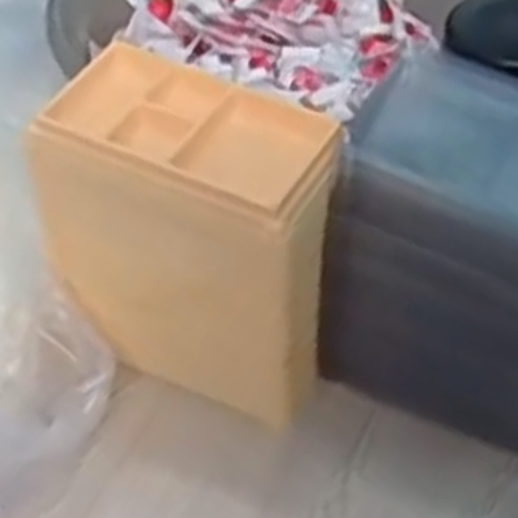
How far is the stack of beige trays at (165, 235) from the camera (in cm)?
54.0
